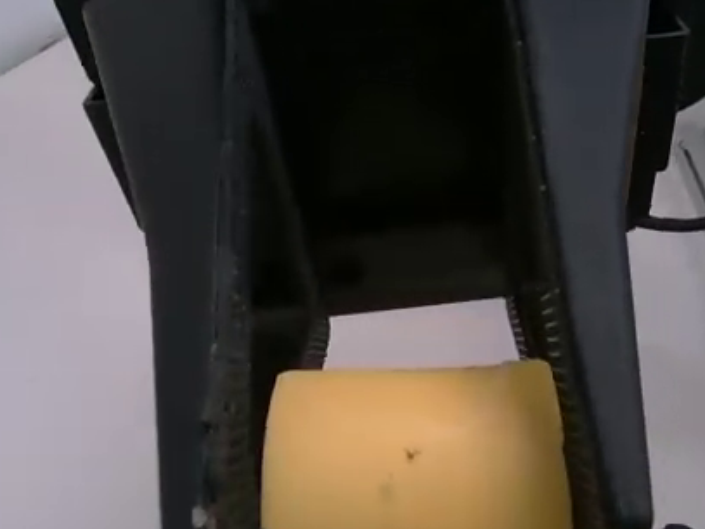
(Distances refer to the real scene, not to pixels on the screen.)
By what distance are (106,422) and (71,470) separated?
0.104 feet

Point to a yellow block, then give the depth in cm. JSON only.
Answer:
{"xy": [420, 500], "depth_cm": 6.8}

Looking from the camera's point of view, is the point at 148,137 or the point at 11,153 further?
the point at 11,153

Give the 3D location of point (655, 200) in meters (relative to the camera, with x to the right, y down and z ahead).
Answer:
(0.309, -0.066, 0.667)

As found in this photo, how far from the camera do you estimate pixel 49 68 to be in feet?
2.18

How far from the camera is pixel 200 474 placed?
59 millimetres

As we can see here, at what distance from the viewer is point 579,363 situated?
0.198ft

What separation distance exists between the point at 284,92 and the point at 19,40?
0.66 m

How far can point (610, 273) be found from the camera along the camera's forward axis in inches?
2.51

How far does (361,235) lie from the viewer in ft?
0.42

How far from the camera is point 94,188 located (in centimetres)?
52.2

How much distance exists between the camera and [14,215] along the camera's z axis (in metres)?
0.48

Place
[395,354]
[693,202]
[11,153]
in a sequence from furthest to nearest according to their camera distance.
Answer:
[693,202]
[11,153]
[395,354]

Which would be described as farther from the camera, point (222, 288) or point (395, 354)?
point (395, 354)

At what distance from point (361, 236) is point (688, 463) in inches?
14.46

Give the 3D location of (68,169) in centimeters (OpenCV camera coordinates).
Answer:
(-21.0, -7.0, 53.7)

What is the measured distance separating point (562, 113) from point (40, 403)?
0.35 metres

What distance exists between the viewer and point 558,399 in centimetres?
7.0
